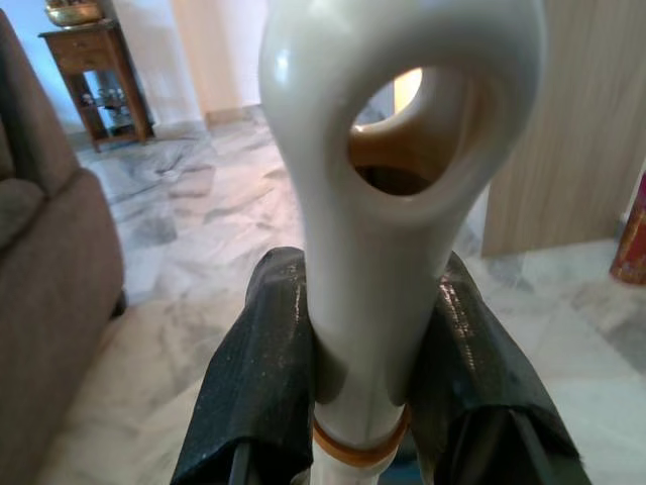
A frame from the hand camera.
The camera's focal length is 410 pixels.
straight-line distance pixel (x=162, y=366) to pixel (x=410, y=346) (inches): 44.2
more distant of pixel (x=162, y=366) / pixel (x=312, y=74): pixel (x=162, y=366)
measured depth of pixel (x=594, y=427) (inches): 32.5
